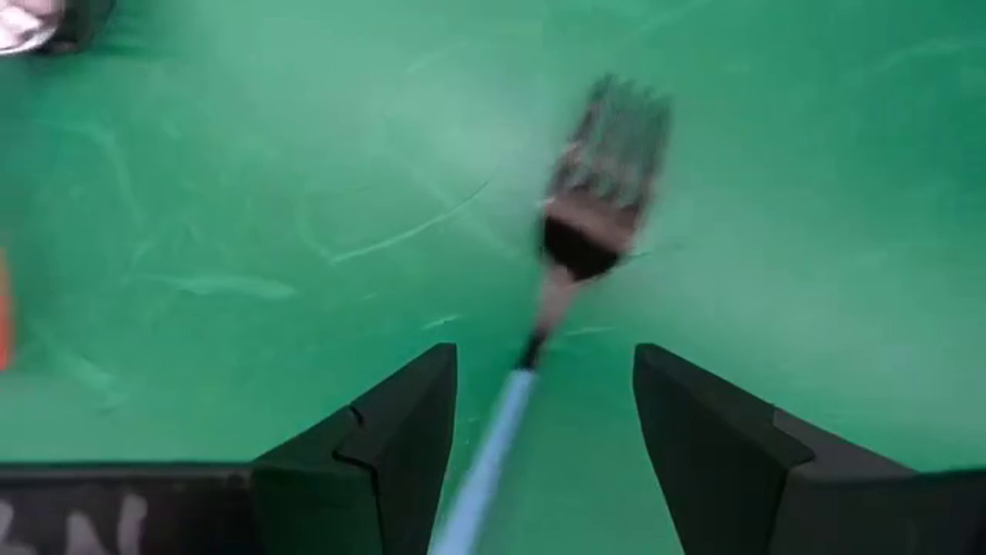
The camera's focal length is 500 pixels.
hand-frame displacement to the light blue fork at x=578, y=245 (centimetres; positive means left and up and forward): -1, +1, +5
